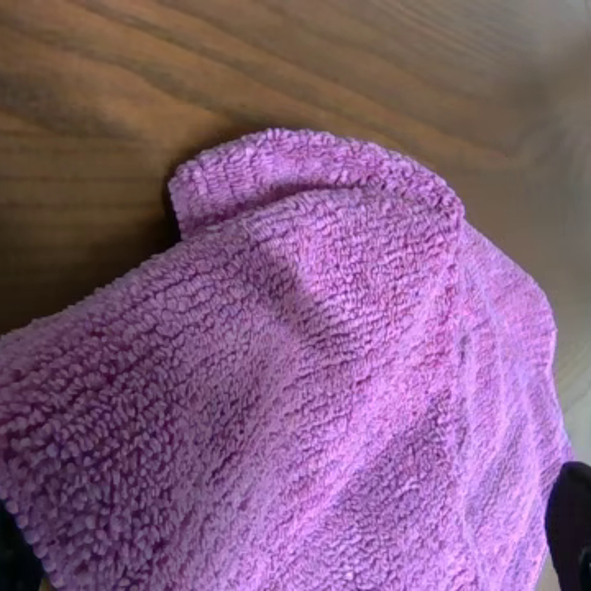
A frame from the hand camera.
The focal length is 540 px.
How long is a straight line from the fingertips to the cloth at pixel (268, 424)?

1.3 in

